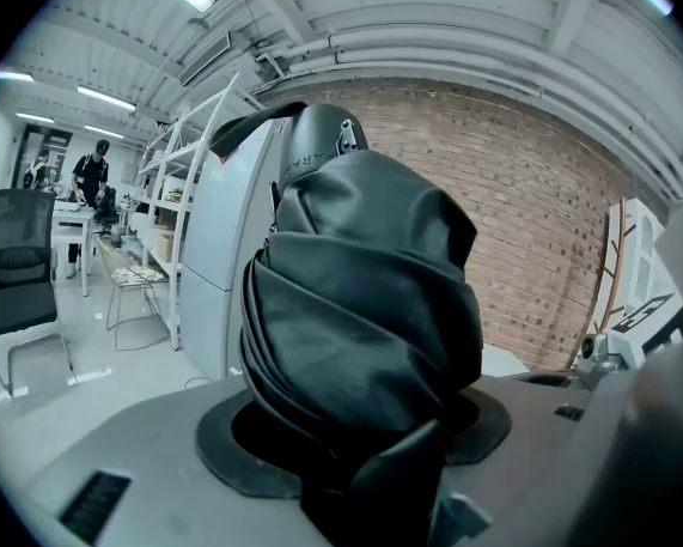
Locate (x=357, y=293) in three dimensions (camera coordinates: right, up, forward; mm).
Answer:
(6, -8, 68)

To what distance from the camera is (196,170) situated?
861 millimetres

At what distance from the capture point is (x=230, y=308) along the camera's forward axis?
0.83m

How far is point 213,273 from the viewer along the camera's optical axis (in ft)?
2.63

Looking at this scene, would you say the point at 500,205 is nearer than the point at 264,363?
No

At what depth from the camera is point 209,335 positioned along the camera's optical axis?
847mm

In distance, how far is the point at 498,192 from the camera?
2.660 ft

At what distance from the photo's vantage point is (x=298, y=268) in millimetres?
76

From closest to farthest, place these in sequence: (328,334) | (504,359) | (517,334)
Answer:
1. (328,334)
2. (504,359)
3. (517,334)

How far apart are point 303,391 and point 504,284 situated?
3.973ft

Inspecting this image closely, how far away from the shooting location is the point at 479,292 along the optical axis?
0.88 meters

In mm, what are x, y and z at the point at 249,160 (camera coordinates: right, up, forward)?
(-422, 510, 708)

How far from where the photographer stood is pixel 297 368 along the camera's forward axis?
0.219ft

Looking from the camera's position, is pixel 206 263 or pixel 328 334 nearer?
pixel 328 334

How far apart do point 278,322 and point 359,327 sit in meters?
0.04

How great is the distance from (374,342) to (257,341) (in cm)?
5.1

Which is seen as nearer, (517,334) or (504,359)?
(504,359)

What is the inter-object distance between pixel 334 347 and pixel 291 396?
29 mm

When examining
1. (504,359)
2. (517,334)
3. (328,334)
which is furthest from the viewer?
(517,334)

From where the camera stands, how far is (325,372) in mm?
63

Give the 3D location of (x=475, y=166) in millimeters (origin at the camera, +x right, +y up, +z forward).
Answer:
(807, 660, 854)

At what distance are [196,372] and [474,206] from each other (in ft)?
6.54

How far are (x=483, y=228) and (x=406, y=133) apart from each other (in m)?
0.80
